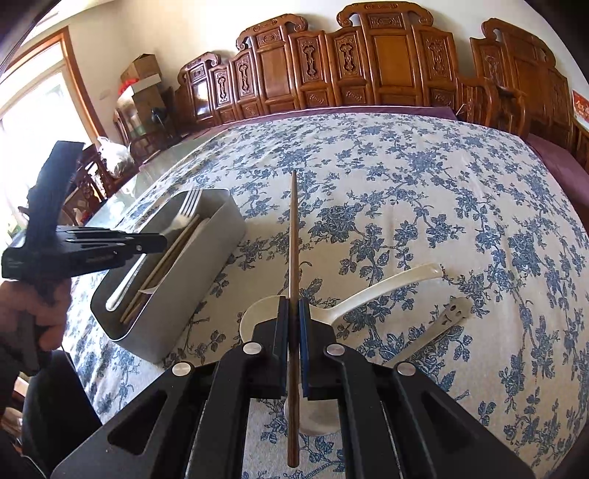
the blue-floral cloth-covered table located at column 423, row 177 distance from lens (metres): 0.268
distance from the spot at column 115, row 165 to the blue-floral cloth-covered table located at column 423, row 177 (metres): 2.129
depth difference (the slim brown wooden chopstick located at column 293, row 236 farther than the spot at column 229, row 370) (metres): 0.083
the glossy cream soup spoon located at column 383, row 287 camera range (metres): 0.156
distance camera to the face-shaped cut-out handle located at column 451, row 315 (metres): 0.143
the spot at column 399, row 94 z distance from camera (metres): 0.876
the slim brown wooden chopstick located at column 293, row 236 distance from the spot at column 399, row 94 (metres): 1.202
